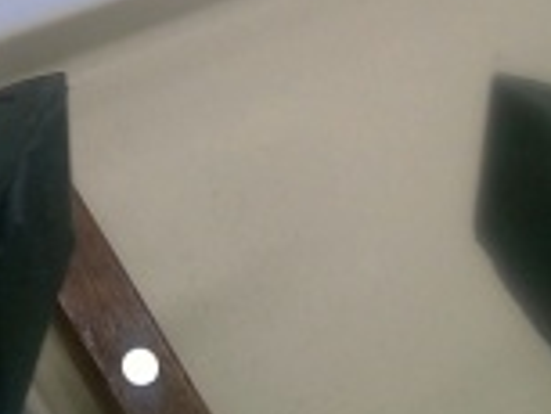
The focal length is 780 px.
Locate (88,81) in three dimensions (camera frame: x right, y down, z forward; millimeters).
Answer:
(-42, -28, 171)

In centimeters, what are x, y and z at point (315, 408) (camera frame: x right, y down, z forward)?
(0.7, 3.6, 14.6)

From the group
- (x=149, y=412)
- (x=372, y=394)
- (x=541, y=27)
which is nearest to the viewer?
(x=149, y=412)

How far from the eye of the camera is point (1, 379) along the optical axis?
0.246 feet

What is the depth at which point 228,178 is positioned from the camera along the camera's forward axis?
167mm

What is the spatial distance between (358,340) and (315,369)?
1.1 centimetres

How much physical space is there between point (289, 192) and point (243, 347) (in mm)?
37

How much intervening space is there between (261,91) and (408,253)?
1.95 inches

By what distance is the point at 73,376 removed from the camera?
0.128 meters

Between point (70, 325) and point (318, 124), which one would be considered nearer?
point (70, 325)

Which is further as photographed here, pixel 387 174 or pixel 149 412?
pixel 387 174

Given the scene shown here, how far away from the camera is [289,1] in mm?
200

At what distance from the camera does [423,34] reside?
20.7 centimetres

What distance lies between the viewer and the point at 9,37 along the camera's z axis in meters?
0.157

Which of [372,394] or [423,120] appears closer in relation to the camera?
[372,394]

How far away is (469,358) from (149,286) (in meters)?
0.064

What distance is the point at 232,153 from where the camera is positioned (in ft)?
0.562

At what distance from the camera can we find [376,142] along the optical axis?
18.4 cm

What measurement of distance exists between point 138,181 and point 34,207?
0.077m

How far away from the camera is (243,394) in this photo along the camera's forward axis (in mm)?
144

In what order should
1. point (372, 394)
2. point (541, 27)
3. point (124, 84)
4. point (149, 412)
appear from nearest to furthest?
point (149, 412)
point (372, 394)
point (124, 84)
point (541, 27)

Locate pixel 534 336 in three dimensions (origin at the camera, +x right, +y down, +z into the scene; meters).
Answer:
(0.051, 0.025, 0.166)

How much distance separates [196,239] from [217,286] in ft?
0.035
